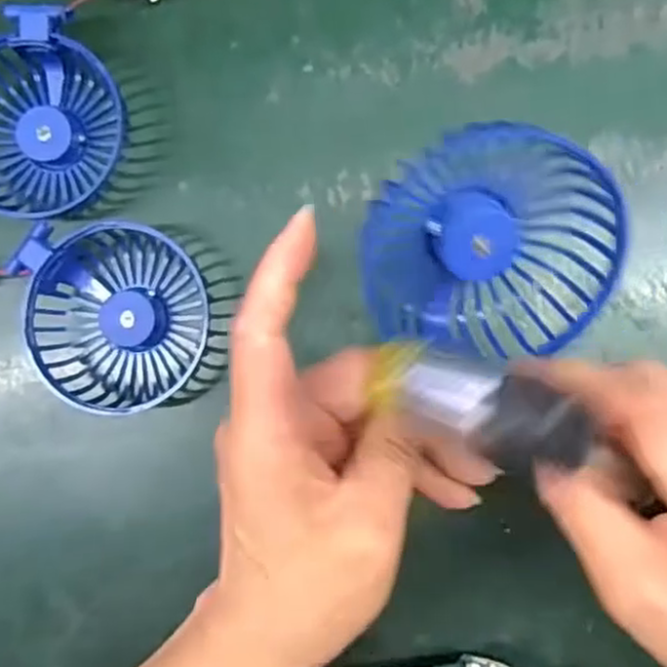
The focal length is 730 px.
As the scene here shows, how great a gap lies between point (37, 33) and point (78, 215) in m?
0.089

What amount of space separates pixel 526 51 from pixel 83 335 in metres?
0.263

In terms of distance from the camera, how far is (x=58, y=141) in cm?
35.2

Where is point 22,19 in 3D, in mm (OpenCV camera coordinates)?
(-148, -150, 333)

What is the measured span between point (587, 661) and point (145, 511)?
22.2 cm

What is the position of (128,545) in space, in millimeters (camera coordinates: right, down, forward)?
(-104, 105, 368)

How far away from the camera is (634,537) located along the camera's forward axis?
231 mm

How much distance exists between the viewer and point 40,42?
0.335m

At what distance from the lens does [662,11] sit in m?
0.344

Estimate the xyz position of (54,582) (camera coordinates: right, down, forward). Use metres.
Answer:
(-0.141, 0.124, 0.368)

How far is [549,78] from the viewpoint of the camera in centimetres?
34.8

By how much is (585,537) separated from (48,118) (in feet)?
0.990

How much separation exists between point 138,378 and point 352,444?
149 mm

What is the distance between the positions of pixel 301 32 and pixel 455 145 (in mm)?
147

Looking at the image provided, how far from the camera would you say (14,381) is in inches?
14.63

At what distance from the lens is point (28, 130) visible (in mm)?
352

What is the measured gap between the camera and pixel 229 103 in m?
0.356

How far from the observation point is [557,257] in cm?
26.2
